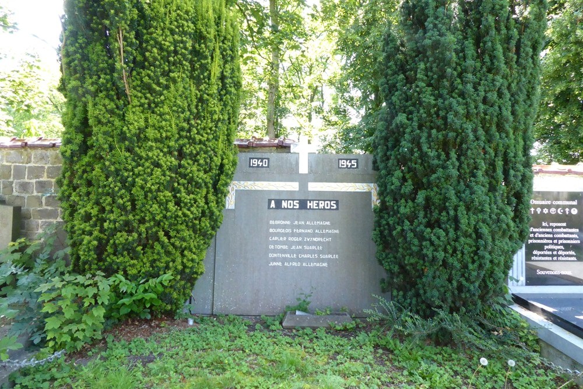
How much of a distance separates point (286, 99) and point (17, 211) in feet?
46.7

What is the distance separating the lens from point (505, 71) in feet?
13.3

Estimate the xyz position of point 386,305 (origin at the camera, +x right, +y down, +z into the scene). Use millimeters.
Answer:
(1169, 1358, 4547)

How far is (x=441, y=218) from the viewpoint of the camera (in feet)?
13.1

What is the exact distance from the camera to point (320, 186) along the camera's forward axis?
5.18 meters

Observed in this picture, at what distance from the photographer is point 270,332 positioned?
14.6 ft

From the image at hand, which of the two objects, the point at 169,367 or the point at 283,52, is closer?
the point at 169,367

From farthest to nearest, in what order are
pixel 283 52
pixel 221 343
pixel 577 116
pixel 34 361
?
pixel 283 52 > pixel 577 116 > pixel 221 343 > pixel 34 361

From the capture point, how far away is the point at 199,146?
425 centimetres

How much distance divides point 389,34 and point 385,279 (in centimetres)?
310

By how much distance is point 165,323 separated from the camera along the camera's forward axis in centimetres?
438

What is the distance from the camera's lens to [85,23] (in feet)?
13.0

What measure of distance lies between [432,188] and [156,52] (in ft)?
11.0

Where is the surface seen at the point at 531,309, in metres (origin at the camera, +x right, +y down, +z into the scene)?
(2.88, 1.38, 4.45)

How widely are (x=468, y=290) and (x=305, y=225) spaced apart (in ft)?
7.07

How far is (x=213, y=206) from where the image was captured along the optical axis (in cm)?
442

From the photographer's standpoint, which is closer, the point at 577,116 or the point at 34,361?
the point at 34,361

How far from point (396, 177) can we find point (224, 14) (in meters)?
2.86

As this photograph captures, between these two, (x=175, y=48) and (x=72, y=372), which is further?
(x=175, y=48)

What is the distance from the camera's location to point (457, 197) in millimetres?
3965

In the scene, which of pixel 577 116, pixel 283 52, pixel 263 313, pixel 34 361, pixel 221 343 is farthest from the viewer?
pixel 283 52

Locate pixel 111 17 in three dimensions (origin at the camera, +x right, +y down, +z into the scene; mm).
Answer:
(-1878, -1844, 3859)

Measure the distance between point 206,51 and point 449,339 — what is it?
4.26m
